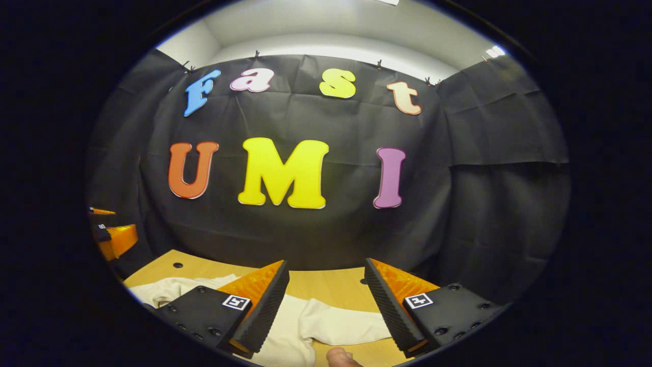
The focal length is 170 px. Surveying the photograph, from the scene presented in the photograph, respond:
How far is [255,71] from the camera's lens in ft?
2.317

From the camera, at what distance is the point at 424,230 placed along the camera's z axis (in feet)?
2.494

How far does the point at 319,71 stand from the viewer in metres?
0.828

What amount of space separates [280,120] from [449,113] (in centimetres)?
118.1

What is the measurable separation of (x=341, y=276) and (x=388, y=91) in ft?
4.181

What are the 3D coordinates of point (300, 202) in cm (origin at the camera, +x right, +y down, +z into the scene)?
(-11.4, 6.9, 66.9)

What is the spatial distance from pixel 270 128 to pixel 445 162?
105.1cm

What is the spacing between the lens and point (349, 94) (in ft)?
2.732

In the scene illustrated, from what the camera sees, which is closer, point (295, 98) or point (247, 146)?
point (247, 146)

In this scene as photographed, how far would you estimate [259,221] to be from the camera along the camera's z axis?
2.088 feet

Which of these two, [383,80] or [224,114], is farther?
[383,80]

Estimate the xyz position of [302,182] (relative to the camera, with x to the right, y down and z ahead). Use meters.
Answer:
(-0.106, -0.025, 0.677)

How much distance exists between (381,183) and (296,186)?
40.1 centimetres

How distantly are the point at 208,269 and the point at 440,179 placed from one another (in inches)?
52.66

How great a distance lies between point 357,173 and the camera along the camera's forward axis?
0.733 metres

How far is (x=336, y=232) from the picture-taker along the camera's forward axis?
2.289 feet

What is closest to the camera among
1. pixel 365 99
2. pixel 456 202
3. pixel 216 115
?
pixel 216 115

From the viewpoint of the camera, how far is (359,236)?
28.59 inches

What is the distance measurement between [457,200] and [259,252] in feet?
3.603

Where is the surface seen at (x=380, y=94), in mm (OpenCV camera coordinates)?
(345, -691, 867)

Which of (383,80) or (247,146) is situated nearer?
(247,146)

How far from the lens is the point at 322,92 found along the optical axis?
802 millimetres

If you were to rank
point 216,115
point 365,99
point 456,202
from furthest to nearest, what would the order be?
point 365,99, point 456,202, point 216,115
